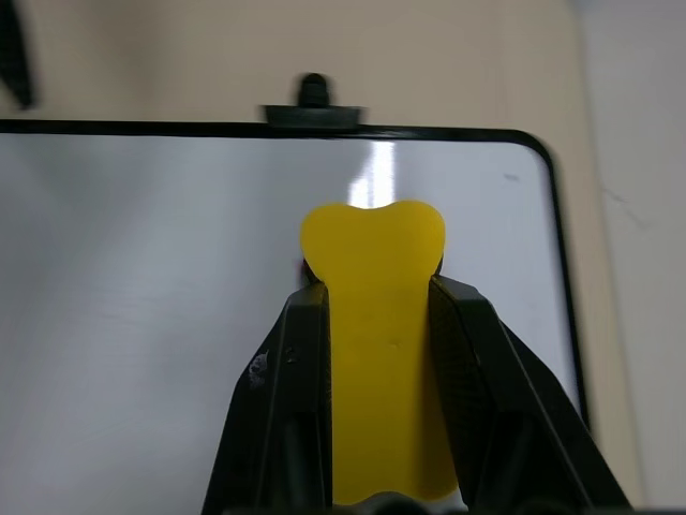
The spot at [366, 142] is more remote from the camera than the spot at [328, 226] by 1 inch.
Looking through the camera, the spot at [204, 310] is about 4 inches away.
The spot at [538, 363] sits 3 inches from the camera.
